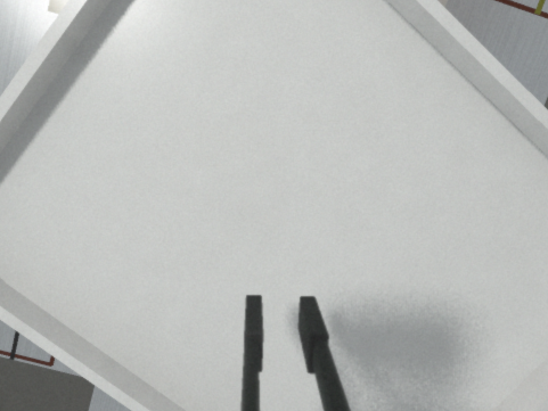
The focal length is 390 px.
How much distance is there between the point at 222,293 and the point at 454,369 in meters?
0.127

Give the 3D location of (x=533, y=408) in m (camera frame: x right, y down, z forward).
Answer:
(0.127, 0.100, 0.195)

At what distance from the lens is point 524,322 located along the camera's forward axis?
0.204 m

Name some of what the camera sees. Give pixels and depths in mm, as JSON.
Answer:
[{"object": "tray", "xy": [281, 191], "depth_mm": 184}]

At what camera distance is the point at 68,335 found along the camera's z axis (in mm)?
181

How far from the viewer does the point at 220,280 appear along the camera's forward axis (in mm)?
188

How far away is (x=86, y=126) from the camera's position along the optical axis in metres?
0.172

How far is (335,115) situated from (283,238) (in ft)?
0.204

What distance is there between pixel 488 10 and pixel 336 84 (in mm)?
75

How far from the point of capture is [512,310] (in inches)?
7.97

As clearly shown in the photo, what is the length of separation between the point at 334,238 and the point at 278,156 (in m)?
0.048

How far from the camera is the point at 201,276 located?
0.186 m

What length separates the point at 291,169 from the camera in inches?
7.18

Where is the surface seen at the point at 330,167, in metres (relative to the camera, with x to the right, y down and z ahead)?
(0.026, -0.017, 0.184)

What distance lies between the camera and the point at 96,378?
6.83 inches
